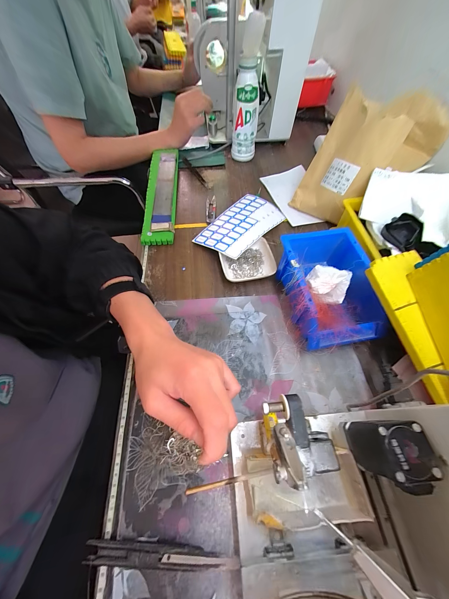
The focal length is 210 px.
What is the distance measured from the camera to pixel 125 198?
706 millimetres

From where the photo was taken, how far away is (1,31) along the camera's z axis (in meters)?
0.410

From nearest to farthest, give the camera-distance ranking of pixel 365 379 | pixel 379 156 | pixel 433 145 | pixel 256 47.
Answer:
1. pixel 365 379
2. pixel 379 156
3. pixel 433 145
4. pixel 256 47

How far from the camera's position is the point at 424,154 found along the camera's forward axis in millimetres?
423

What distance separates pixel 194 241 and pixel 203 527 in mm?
434

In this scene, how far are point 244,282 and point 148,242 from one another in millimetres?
221

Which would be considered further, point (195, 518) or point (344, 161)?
point (344, 161)

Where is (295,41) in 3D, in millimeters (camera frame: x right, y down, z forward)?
(166, -604, 486)

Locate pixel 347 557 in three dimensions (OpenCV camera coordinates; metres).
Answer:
(0.113, 0.238, 0.191)

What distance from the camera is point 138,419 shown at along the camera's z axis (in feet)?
0.916

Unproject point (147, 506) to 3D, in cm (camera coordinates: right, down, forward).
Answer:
(-8.9, 24.0, 24.0)

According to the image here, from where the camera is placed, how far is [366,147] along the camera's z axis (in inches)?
14.83

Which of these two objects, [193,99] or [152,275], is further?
[193,99]

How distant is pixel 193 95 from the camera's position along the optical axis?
550 mm

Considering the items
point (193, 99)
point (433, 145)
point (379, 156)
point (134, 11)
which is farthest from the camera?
point (134, 11)

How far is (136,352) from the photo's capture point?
21.4 cm

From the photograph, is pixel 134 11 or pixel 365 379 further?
pixel 134 11

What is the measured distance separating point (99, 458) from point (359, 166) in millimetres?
696

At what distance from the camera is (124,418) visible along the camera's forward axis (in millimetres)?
281

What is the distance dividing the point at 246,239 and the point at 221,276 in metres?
0.089

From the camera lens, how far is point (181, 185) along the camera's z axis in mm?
558

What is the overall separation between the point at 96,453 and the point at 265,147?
0.859 m
